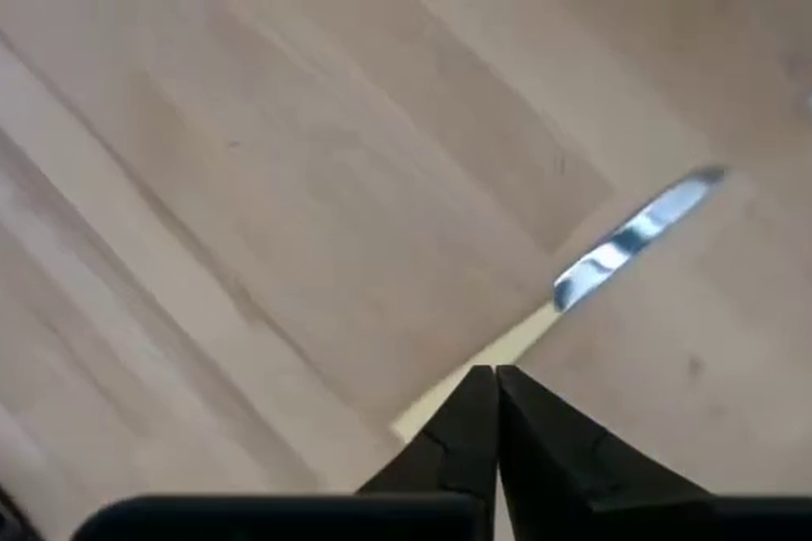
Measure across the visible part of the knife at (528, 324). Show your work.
Real size ≈ 21.9 cm
Opposite edges: (400, 435), (714, 166)
Apparent size = √((714 − 400)² + (435 − 166)²) = 413 px
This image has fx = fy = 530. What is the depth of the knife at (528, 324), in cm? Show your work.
Depth = focal length × real size ÷ apparent size = 530 × 21.9 ÷ 413 = 28.1 cm
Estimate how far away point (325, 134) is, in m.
0.30
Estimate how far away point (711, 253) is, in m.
0.26
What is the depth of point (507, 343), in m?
0.29
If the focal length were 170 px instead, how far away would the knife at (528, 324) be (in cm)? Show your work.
Depth = focal length × real size ÷ apparent size = 170 × 21.9 ÷ 413 = 9.0 cm
